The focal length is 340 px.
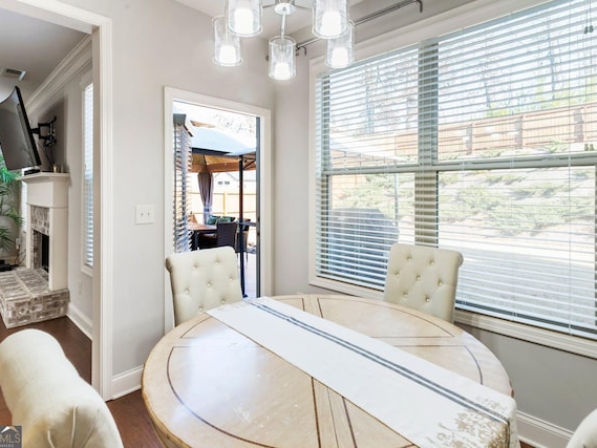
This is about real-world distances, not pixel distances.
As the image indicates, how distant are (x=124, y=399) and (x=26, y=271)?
10.8 feet

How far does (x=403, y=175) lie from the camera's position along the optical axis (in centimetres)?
234

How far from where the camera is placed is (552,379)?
1.76m

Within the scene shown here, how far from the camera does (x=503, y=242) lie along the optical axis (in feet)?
6.31

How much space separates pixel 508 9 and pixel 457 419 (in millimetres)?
2022

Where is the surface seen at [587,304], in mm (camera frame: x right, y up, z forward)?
(1399, -392, 1687)

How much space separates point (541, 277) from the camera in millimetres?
1811

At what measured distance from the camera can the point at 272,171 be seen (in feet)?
10.2

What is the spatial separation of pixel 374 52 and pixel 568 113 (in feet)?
4.07

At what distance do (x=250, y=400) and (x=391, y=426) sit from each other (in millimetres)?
376

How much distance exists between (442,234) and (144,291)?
2003 millimetres

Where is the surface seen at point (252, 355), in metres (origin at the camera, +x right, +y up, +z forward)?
(-0.17, -0.47, 1.21)

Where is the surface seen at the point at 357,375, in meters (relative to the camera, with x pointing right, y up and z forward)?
(0.19, -0.48, 1.08)

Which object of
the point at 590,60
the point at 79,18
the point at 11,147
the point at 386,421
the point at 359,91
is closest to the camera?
the point at 386,421

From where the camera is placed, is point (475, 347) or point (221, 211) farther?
point (221, 211)

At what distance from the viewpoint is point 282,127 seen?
305 centimetres

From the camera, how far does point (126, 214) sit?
2.20m

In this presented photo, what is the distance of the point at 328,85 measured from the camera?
107 inches

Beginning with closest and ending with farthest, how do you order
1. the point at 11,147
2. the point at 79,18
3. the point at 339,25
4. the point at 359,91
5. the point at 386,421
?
the point at 386,421
the point at 339,25
the point at 79,18
the point at 359,91
the point at 11,147

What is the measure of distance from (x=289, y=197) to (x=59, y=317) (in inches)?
112

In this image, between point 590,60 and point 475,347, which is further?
point 590,60

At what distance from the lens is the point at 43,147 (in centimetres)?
419

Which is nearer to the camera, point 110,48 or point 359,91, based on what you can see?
point 110,48
